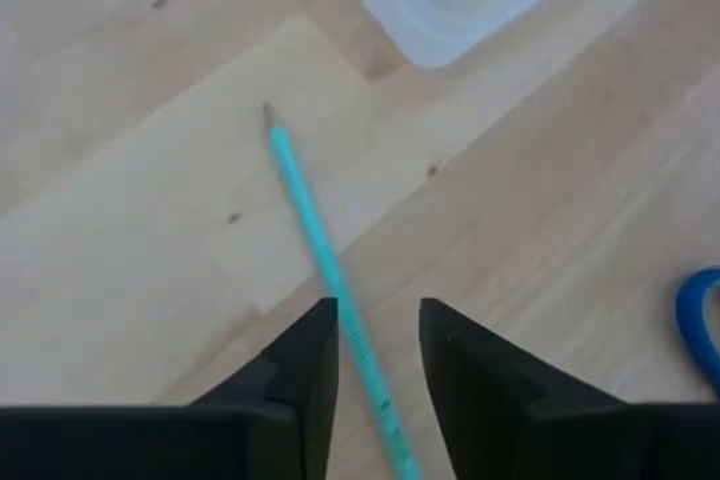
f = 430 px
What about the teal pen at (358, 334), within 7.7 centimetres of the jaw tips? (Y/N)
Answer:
Y
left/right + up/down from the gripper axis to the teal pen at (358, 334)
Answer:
0.4 centimetres to the left; 3.1 centimetres down
